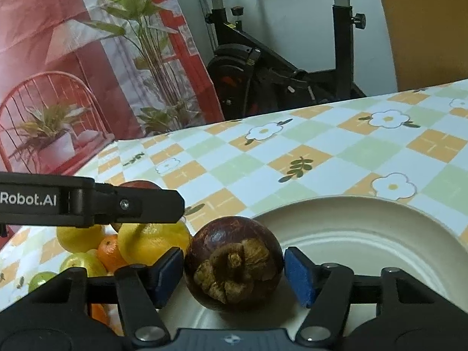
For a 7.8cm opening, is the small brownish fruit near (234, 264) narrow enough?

Yes.

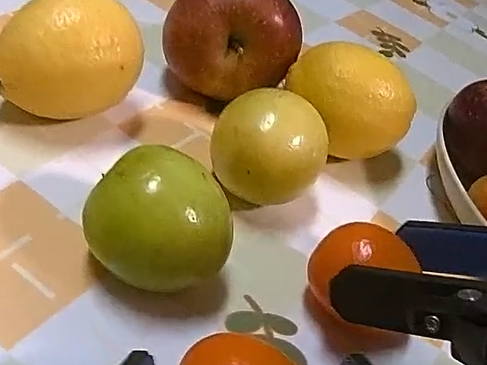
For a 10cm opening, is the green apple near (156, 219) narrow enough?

Yes.

